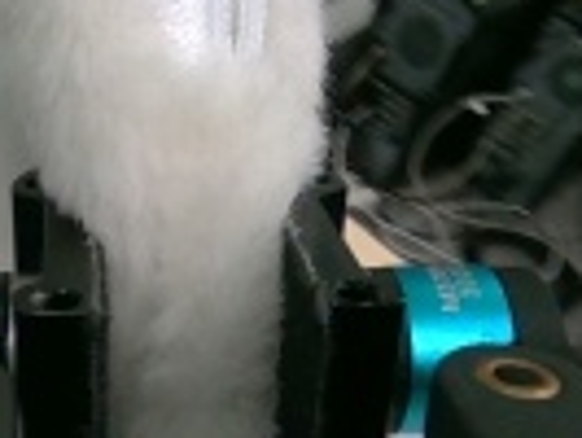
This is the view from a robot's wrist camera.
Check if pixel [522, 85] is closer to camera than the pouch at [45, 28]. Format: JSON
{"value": false}
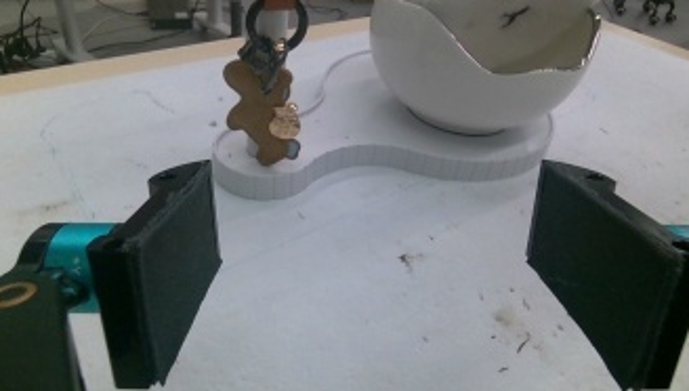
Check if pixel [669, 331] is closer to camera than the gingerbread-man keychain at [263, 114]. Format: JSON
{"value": true}
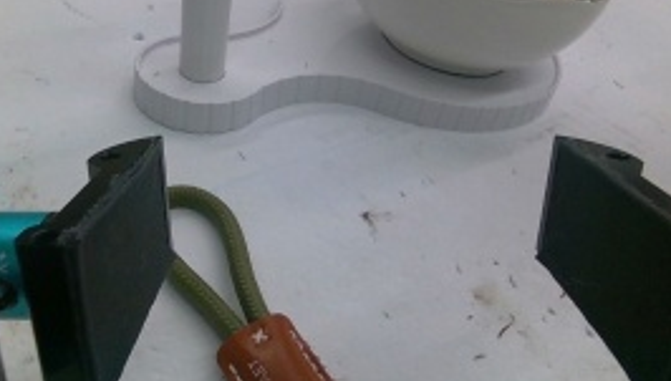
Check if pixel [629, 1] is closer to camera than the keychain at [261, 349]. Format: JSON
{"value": false}
